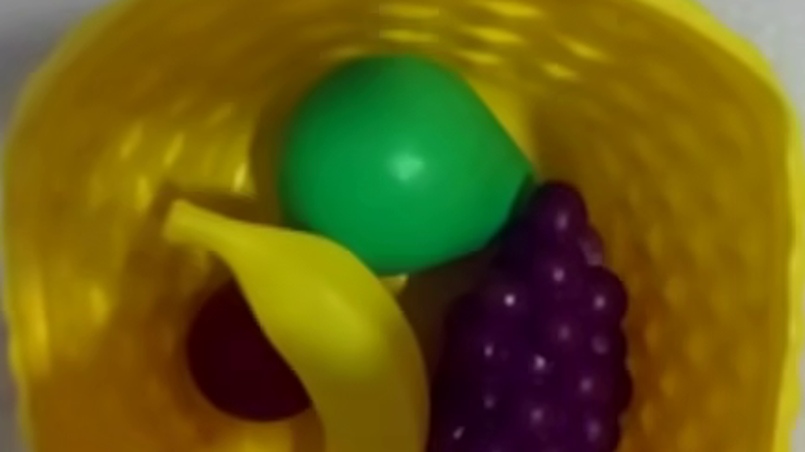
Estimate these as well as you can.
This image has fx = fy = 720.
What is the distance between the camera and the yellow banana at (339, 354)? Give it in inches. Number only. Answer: 7.9
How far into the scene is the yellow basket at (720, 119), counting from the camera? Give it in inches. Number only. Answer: 6.5
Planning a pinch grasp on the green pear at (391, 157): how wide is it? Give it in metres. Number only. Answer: 0.070
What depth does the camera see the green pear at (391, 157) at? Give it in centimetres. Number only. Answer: 19.2
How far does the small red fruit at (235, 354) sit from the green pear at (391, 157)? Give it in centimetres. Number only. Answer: 8.1
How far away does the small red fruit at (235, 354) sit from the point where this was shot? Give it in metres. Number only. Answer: 0.219
